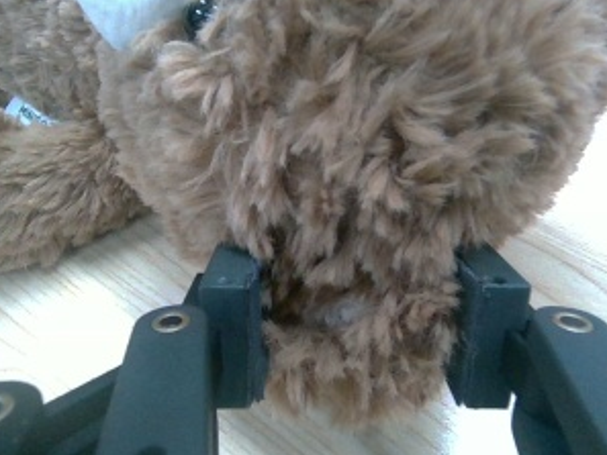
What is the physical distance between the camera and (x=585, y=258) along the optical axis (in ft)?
0.440

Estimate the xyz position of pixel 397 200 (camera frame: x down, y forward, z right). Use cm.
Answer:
(-0.4, 6.3, 1.3)

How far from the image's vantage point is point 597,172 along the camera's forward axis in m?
0.157

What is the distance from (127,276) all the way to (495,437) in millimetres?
119

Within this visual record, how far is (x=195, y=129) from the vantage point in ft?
0.222

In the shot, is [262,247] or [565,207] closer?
[262,247]

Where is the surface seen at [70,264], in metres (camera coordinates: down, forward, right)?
(0.013, 0.158, -0.083)

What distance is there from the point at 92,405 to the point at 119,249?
0.114 meters

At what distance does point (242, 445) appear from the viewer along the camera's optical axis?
0.362 ft

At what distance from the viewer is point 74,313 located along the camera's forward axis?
0.144 metres

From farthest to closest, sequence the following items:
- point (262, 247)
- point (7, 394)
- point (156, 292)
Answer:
point (156, 292), point (262, 247), point (7, 394)

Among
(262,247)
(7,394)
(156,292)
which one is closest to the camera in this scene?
(7,394)

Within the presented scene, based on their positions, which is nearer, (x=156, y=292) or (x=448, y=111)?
(x=448, y=111)

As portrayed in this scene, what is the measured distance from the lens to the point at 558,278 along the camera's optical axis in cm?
13.1

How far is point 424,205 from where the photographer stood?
6.5 centimetres

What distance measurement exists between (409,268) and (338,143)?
0.022 m

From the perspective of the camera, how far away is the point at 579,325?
0.061 metres

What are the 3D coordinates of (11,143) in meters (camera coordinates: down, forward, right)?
(-0.032, 0.166, -0.110)

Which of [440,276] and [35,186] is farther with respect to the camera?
[35,186]

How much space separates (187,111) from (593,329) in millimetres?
65

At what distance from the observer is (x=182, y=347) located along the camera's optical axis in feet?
0.182

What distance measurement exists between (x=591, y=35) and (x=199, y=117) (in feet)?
0.181

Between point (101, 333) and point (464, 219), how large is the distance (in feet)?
0.383
